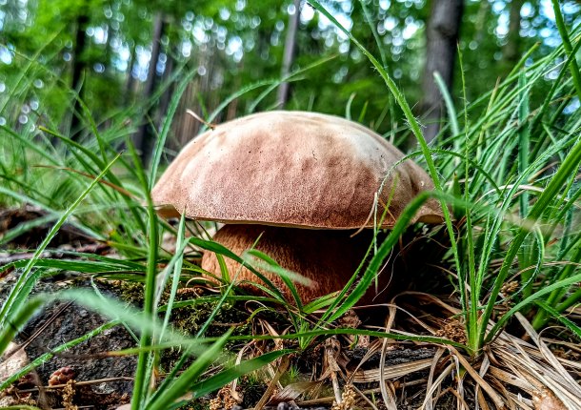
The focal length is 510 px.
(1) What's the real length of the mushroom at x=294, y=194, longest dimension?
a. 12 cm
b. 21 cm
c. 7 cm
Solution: a.
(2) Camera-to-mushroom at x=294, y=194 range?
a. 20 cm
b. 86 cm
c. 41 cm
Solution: a.
